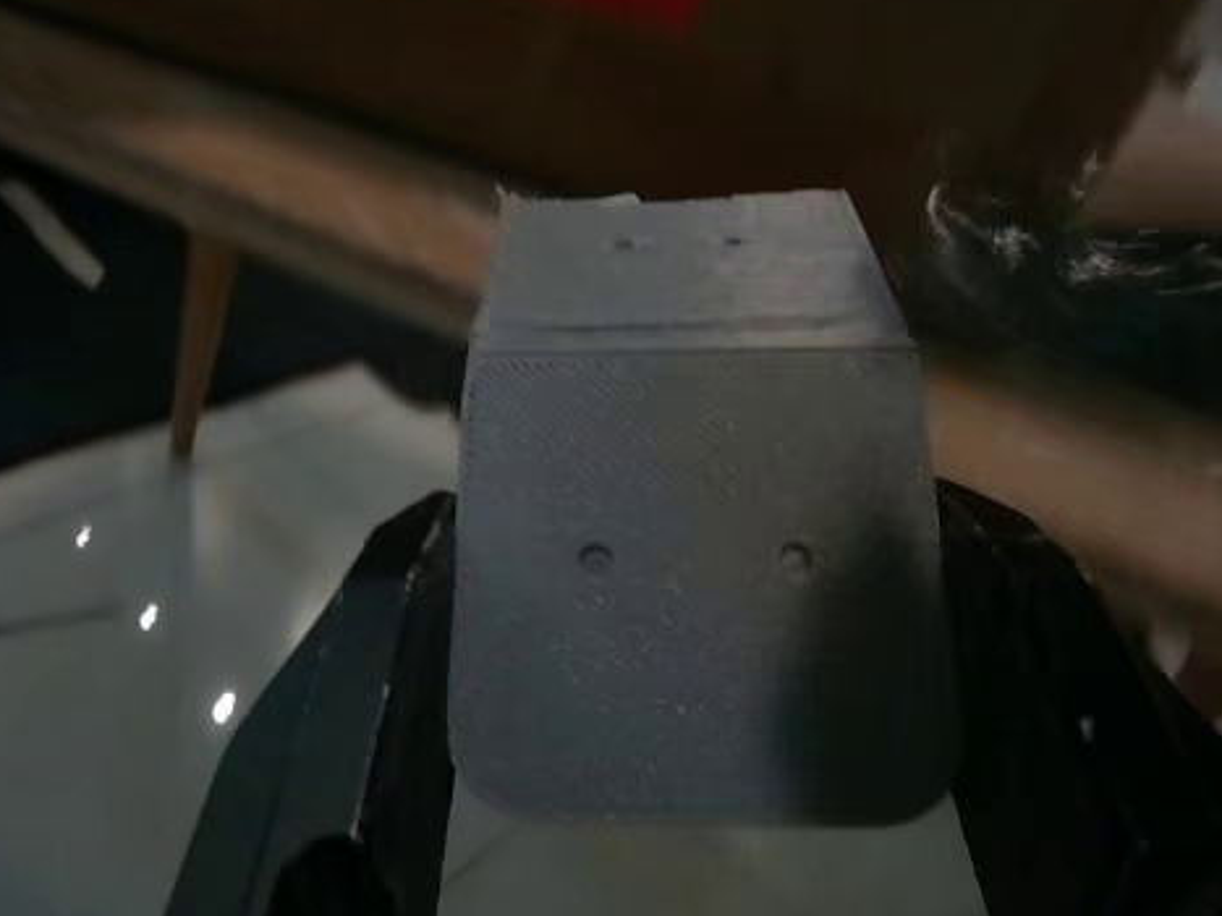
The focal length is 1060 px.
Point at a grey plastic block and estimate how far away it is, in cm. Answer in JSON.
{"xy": [705, 608], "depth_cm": 9.1}
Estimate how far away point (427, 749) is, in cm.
8.3
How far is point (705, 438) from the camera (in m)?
0.095
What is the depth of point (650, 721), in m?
0.090
